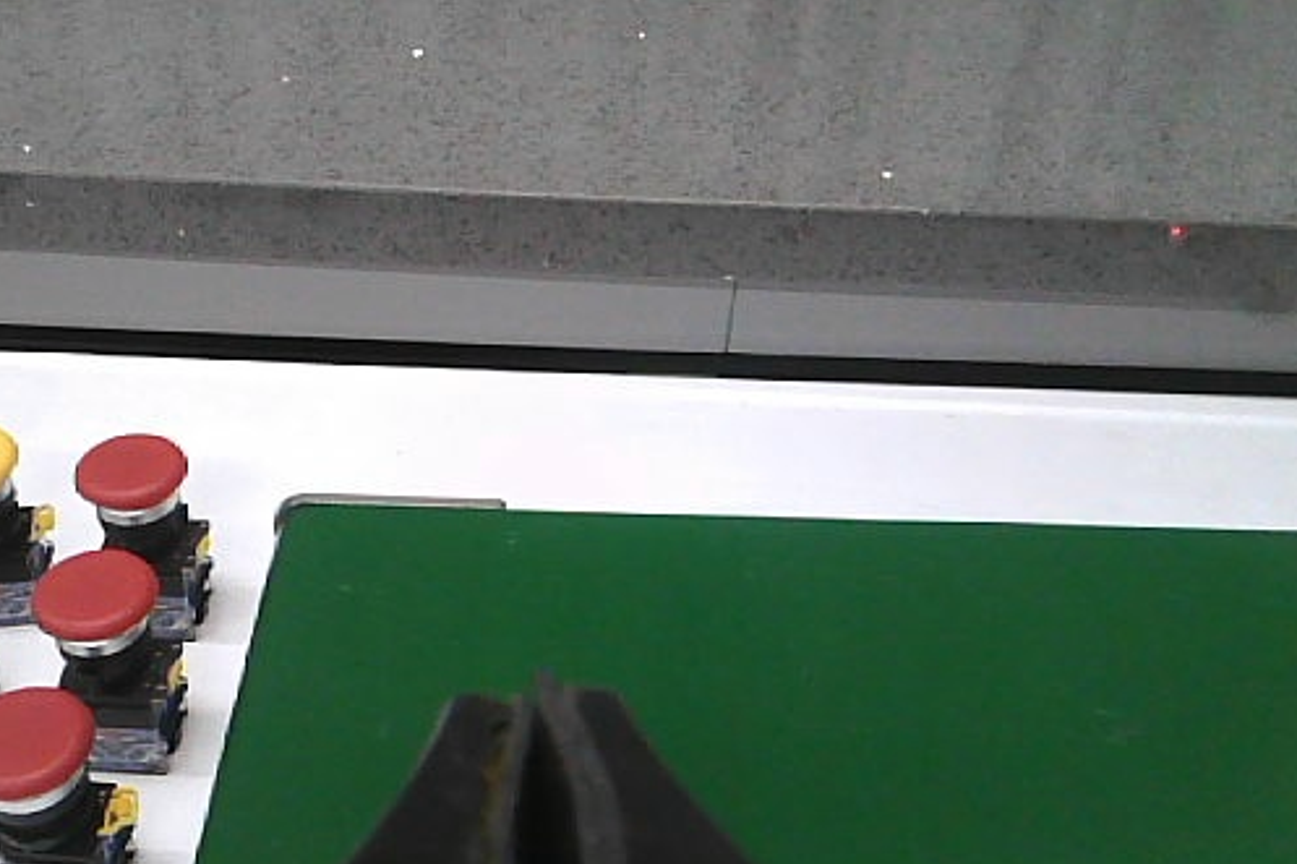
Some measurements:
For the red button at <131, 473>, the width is 4cm.
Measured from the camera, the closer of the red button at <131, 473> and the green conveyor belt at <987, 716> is the green conveyor belt.
